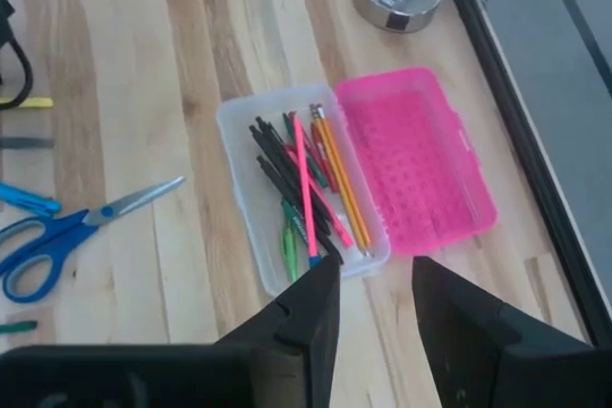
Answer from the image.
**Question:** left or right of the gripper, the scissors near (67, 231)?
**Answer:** left

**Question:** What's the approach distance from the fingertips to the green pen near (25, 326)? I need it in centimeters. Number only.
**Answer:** 17.2

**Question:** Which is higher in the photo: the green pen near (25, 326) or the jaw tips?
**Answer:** the jaw tips

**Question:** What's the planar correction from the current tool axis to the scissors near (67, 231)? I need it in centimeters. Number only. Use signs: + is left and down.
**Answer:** [+27.7, +9.0]

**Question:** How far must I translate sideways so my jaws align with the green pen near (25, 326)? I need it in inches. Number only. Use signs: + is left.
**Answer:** +11.6

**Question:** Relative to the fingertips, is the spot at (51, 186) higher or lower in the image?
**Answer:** higher

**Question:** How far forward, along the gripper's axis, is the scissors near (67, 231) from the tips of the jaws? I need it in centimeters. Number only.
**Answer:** 22.6

